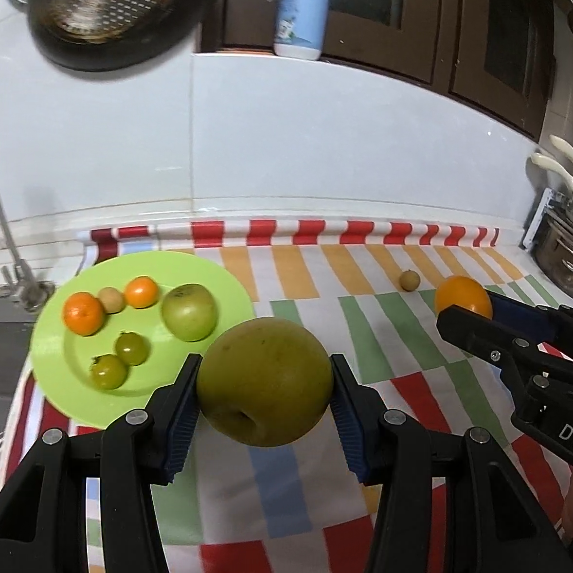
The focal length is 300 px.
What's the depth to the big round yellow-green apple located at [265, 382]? roughly 8.8 centimetres
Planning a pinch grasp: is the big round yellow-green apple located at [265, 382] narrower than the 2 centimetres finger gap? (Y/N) N
